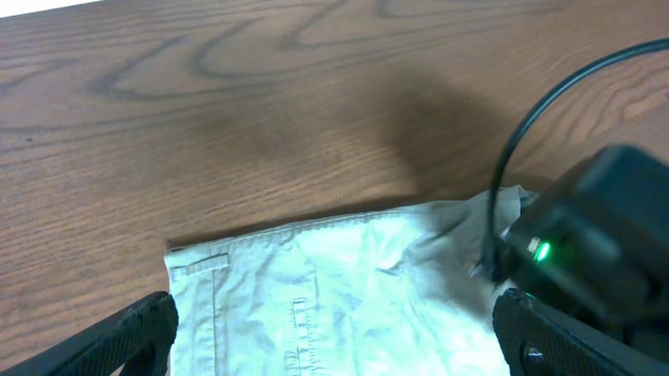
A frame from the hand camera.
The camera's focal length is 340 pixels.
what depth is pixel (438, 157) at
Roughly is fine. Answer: 16 in
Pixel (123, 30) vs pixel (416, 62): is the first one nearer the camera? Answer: Yes
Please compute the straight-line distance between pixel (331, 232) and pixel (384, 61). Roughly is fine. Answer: 9 in
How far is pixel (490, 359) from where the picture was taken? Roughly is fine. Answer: 13 in
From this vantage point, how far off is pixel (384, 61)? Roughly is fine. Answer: 16 in
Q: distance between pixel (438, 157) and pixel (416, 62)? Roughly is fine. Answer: 5 in
